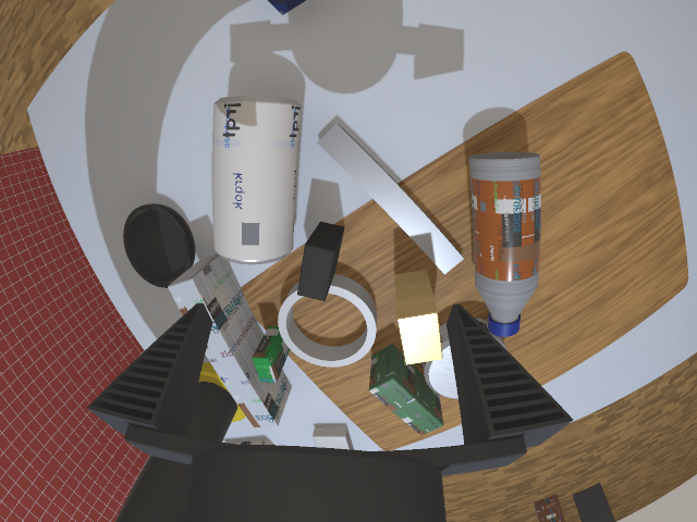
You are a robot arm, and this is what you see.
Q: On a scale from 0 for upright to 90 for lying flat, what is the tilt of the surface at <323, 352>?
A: 0 degrees
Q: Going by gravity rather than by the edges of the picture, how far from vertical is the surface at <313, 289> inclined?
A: 90 degrees
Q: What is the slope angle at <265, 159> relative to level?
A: 34 degrees
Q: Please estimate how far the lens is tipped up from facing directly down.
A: 23 degrees
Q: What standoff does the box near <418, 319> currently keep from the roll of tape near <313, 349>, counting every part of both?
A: 2 cm
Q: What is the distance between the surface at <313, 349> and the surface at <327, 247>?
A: 14 cm
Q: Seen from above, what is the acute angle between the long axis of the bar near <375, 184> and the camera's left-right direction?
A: 45 degrees
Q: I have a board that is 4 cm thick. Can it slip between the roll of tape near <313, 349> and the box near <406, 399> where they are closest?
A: no
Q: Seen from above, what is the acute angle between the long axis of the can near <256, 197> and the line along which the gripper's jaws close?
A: 84 degrees
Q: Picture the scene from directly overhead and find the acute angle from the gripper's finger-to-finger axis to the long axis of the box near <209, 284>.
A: 72 degrees
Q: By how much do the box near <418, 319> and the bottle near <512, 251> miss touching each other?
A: 4 cm
